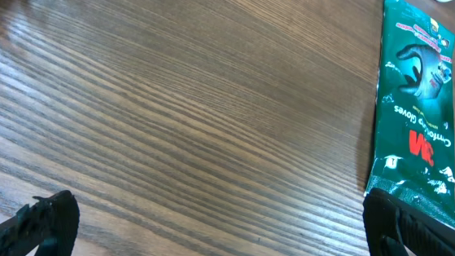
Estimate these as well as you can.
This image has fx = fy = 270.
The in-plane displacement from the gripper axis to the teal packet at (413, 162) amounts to 0.228 m to the right and 0.123 m down.
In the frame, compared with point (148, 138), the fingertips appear lower.
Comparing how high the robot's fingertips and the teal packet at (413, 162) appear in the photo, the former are lower.
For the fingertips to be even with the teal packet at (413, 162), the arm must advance 0.188 m.
